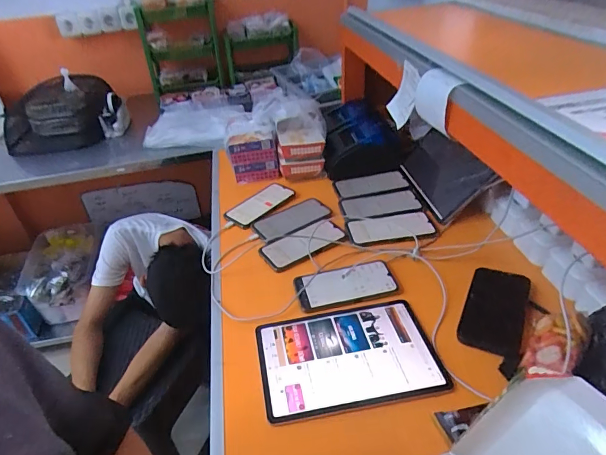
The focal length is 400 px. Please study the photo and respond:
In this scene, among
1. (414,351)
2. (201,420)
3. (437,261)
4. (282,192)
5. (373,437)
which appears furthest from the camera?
(201,420)

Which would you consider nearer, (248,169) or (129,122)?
(248,169)

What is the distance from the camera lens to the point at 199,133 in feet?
3.926

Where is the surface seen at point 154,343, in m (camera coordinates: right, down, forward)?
(-0.386, 0.301, 1.012)

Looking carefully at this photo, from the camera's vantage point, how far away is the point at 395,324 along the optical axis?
639mm

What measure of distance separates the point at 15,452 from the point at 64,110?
1286 millimetres

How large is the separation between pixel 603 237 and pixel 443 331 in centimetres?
29.7

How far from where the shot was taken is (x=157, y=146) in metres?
1.199

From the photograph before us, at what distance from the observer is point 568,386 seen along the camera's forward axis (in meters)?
0.325

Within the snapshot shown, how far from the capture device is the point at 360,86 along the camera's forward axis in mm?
1146

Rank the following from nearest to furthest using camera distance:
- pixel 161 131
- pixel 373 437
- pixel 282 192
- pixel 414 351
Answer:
pixel 373 437 < pixel 414 351 < pixel 282 192 < pixel 161 131

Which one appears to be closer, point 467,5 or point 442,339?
point 442,339

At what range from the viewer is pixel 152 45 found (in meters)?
1.362

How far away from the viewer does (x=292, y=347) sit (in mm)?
616

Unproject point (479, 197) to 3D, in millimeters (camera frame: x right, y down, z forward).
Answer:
(335, -56, 799)

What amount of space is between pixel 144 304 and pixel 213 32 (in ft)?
3.487

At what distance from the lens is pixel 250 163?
0.992 m

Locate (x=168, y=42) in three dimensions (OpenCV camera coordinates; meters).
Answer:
(-0.497, -0.678, 1.434)

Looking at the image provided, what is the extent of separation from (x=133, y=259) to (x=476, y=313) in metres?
0.900

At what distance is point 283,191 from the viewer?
953 mm

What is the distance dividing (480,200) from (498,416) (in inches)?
20.77

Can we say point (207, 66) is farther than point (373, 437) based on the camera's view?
Yes

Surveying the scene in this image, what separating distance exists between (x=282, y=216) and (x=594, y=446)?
0.649 meters
